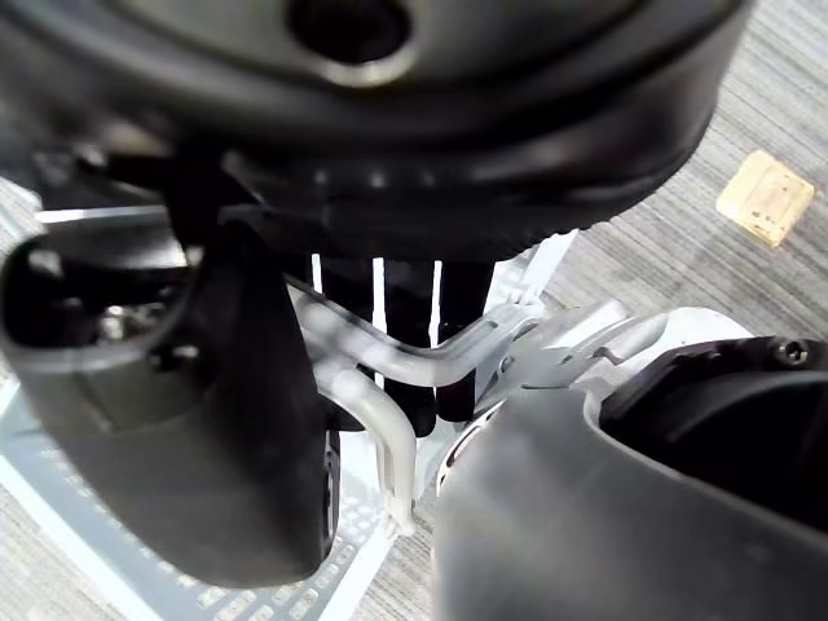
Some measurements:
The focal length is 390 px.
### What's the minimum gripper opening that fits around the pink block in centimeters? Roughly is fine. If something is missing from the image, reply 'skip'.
skip

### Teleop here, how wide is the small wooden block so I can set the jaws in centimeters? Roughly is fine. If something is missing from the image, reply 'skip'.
roughly 11 cm

